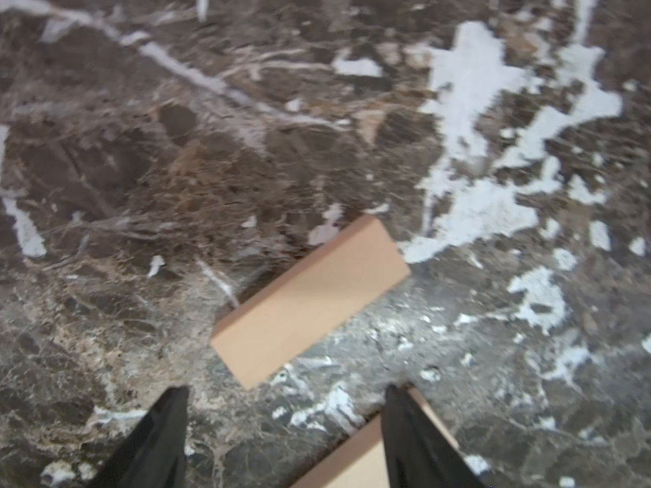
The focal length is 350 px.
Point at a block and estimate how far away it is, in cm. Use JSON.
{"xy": [346, 273], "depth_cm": 15.0}
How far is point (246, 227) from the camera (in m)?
0.159
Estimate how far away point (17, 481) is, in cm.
17.0
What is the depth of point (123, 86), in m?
0.147
